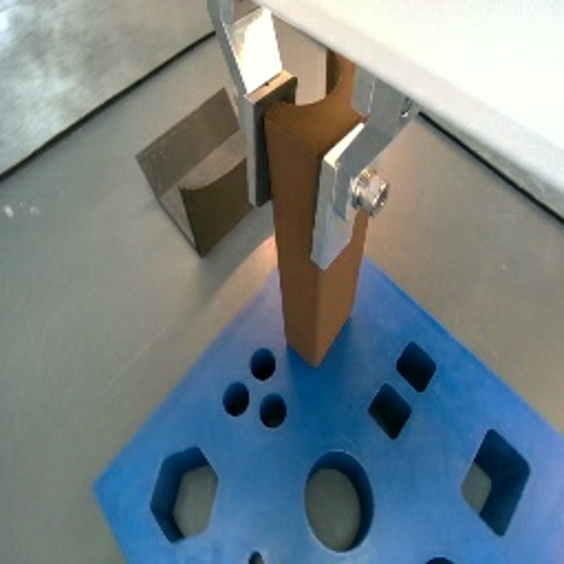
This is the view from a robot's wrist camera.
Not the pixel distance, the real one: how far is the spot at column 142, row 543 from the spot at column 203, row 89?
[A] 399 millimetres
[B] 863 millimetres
A
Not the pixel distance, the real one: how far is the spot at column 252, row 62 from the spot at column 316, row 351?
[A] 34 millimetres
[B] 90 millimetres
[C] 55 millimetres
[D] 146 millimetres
D
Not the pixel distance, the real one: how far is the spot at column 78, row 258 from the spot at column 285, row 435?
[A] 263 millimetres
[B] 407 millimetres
A
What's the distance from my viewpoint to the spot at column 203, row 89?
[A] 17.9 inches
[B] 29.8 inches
A
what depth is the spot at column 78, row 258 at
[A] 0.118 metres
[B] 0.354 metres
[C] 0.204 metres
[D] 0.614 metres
B
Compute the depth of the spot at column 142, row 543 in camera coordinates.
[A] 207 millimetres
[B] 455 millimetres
A
